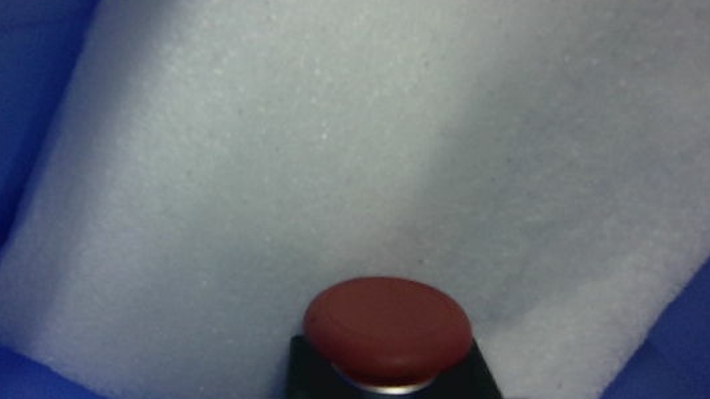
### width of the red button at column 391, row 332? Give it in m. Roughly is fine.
roughly 0.04 metres

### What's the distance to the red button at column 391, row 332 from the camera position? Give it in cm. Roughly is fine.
14 centimetres.

